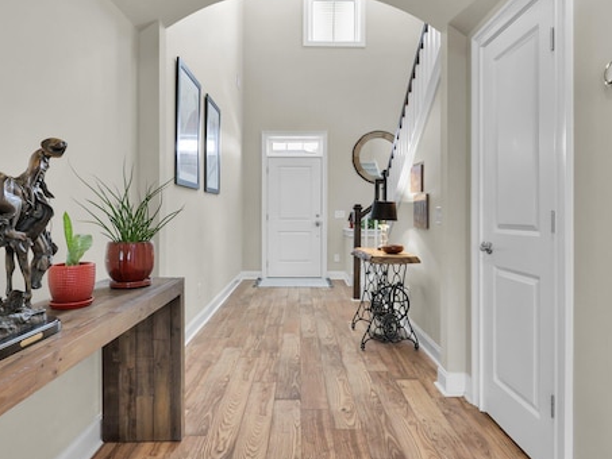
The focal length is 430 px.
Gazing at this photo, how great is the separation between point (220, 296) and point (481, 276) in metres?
3.30

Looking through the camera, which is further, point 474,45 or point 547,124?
point 474,45

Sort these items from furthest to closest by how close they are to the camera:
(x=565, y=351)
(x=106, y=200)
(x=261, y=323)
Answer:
(x=261, y=323)
(x=106, y=200)
(x=565, y=351)

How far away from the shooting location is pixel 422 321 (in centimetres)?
344

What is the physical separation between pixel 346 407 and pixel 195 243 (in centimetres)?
201

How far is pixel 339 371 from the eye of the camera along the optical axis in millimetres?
2890

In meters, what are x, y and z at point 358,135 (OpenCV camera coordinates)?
(0.83, -1.49, 6.79)

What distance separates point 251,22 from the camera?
22.2 feet

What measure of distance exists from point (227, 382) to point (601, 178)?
7.34 ft

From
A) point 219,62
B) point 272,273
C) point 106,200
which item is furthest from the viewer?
point 272,273

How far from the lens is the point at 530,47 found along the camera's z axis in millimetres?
1867

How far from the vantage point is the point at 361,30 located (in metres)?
6.82

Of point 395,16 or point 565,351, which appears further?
point 395,16

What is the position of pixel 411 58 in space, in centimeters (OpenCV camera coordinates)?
(170, -276, 687)

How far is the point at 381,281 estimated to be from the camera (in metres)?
3.73

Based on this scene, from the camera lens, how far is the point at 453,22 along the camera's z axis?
7.96 ft

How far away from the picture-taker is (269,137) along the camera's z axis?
679 cm

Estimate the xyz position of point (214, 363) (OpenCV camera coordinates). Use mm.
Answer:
(-639, 930, 3021)

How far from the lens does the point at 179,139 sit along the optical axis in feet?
10.3

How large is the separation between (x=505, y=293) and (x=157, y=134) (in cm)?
202

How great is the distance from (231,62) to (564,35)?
4.80m

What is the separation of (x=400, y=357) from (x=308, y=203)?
152 inches

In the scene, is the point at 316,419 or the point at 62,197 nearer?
the point at 62,197
